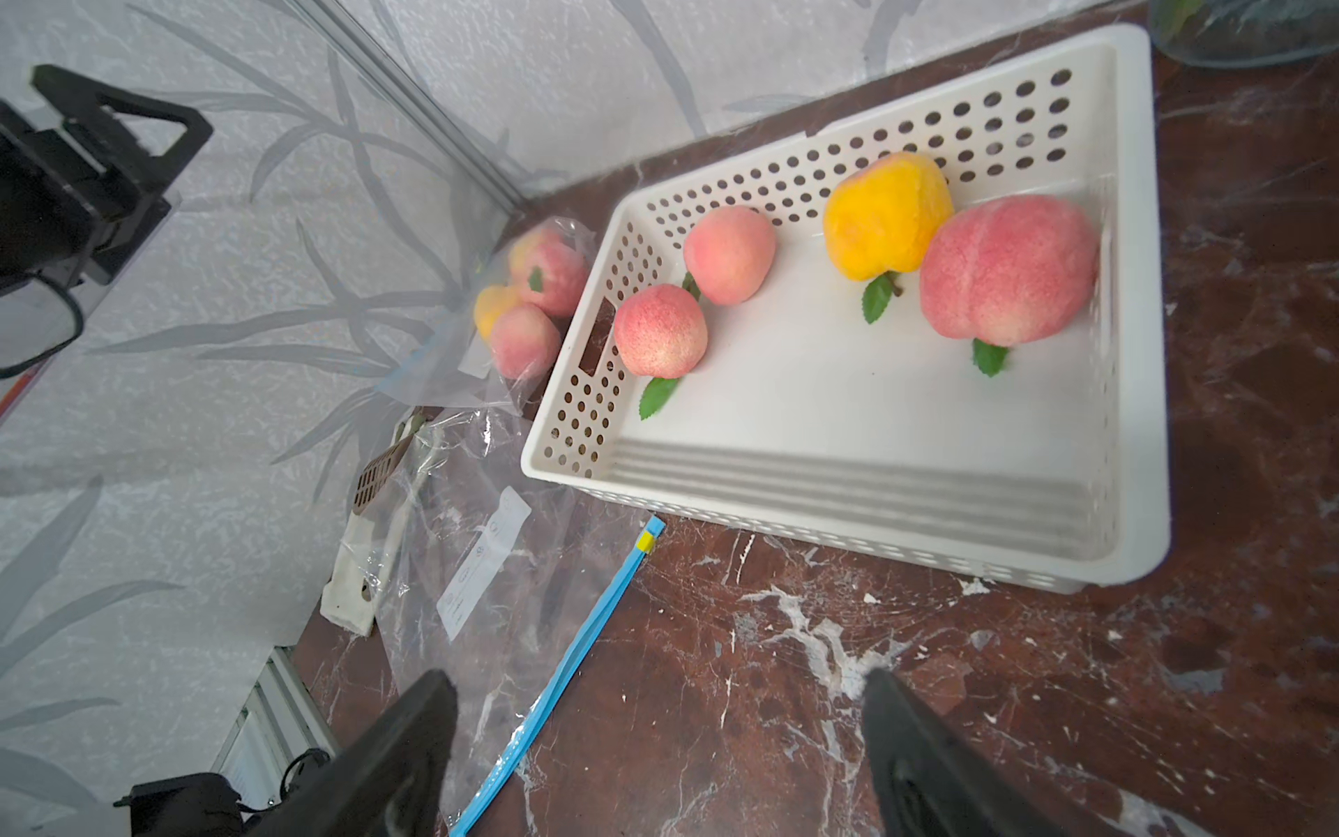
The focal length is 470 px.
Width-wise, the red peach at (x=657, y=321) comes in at 72 millimeters.
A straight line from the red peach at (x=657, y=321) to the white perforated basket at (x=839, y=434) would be 151 millimeters long.
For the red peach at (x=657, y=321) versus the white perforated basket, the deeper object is the red peach.
